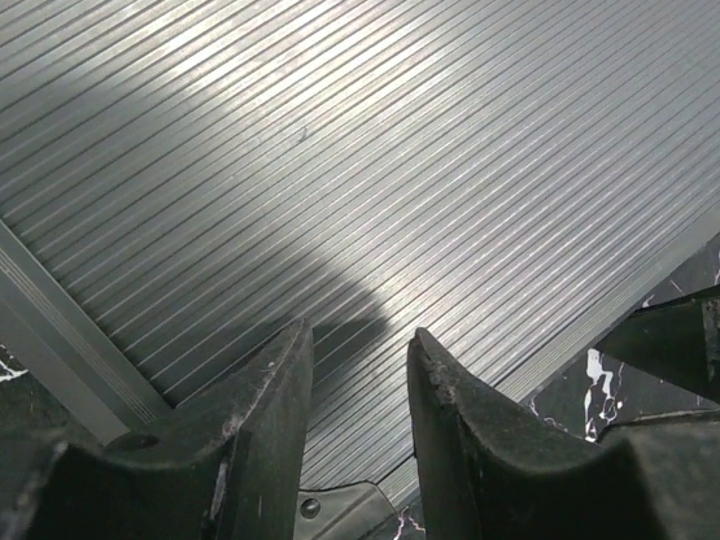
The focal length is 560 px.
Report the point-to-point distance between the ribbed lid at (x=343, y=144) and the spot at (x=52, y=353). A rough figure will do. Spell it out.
eight centimetres

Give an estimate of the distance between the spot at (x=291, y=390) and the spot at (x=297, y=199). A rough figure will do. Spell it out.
five centimetres

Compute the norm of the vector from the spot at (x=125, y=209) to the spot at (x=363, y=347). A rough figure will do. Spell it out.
seven centimetres

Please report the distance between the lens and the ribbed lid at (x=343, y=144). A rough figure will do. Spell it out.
fourteen centimetres

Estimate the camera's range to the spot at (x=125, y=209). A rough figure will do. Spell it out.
thirteen centimetres

